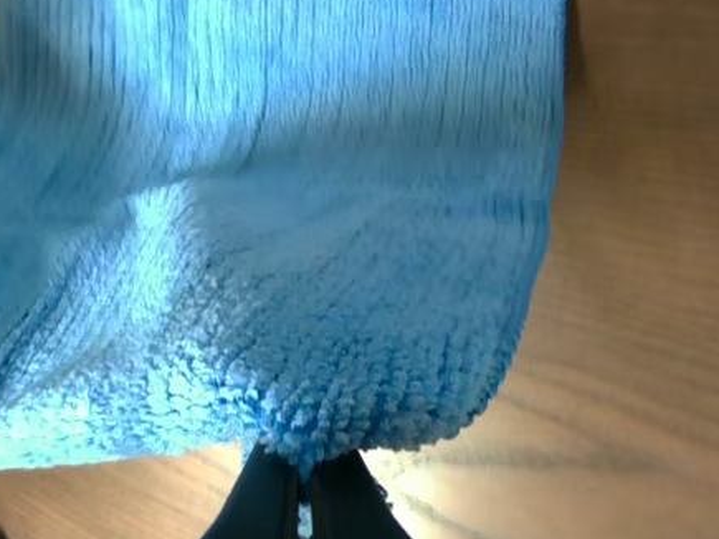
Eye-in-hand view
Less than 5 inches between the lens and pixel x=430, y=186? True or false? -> false
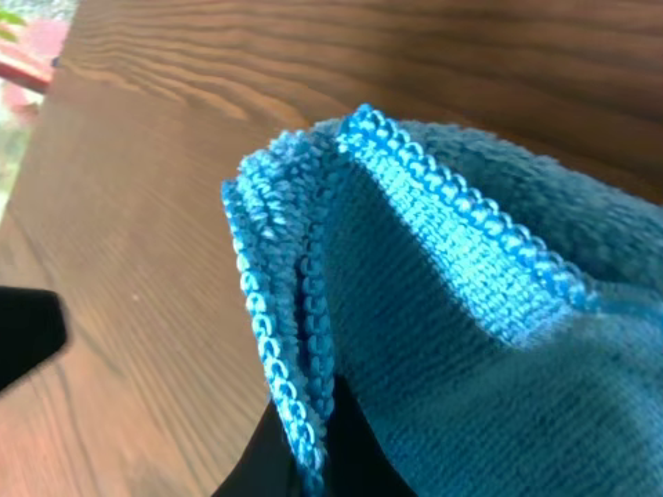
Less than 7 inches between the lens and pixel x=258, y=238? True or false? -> true
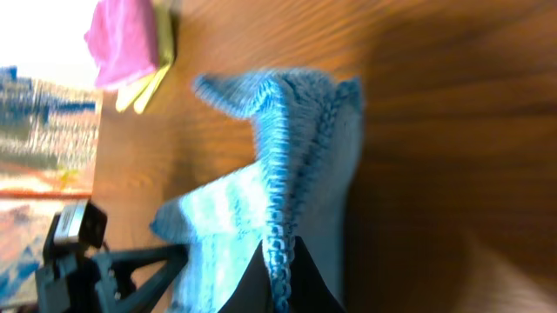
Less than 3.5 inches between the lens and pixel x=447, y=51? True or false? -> false
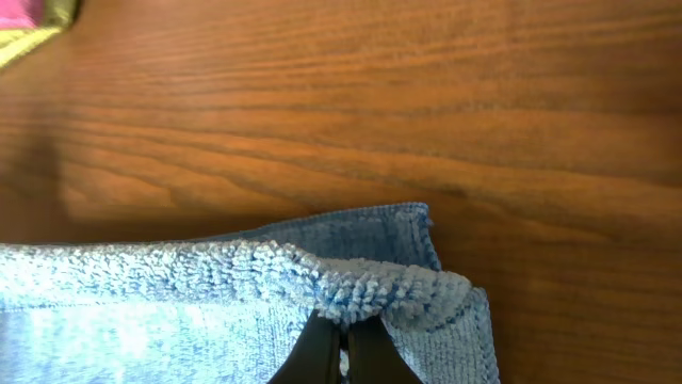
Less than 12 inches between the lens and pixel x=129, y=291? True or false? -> true
